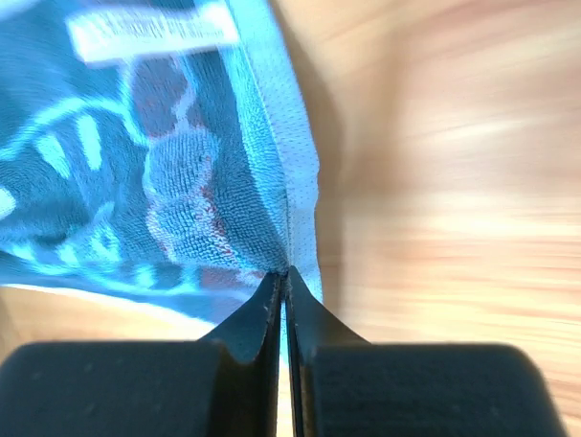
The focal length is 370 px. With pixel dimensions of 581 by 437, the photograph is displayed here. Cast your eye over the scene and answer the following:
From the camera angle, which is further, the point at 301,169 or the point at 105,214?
the point at 105,214

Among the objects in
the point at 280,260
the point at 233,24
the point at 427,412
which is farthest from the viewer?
the point at 280,260

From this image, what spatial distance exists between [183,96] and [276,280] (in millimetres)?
85

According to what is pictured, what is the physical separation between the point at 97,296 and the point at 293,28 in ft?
0.63

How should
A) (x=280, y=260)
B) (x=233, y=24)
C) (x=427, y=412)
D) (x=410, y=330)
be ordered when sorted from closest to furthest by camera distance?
1. (x=427, y=412)
2. (x=233, y=24)
3. (x=280, y=260)
4. (x=410, y=330)

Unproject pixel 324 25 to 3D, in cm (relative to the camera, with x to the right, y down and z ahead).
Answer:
(1.2, -6.8, 13.0)

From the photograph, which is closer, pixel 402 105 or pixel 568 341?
pixel 402 105

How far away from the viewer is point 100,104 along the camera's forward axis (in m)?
0.16

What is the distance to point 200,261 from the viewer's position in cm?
17.7

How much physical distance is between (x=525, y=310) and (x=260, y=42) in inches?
6.26

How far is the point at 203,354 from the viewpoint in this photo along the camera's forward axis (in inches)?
1.30

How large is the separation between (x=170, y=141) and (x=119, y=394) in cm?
14.3

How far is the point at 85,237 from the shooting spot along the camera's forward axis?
19.4cm

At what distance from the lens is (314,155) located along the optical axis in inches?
5.79

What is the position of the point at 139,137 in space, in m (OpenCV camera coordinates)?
(-0.068, -0.036, 0.164)

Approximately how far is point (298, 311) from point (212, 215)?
83 mm

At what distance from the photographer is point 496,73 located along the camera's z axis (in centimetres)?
12.4

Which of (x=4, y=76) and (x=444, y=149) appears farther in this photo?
(x=4, y=76)

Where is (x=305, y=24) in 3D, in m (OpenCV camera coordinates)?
(0.005, -0.069, 0.131)

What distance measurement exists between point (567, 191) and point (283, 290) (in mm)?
111

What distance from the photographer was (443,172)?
0.474ft

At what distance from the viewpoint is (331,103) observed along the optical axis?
142mm

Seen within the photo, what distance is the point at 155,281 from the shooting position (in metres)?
0.20
